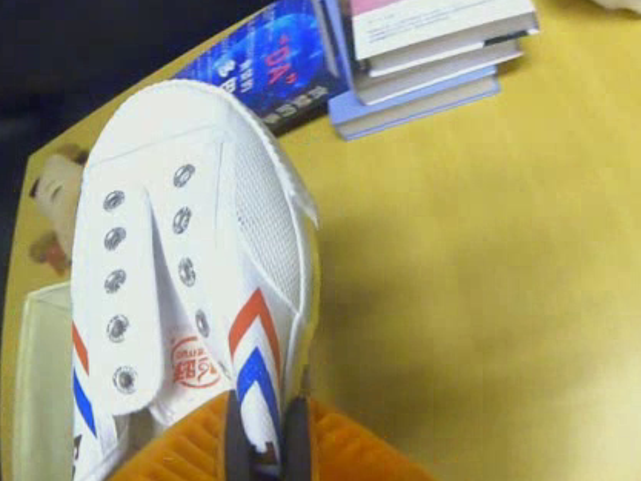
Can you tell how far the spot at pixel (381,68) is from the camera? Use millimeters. 418 mm
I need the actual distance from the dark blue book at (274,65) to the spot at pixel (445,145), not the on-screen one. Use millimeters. 203 mm
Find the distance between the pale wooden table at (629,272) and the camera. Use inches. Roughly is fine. 13 in
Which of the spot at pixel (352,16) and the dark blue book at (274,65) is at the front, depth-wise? The spot at pixel (352,16)
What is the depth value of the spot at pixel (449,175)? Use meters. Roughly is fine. 0.44 m
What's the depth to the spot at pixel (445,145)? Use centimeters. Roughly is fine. 45 cm
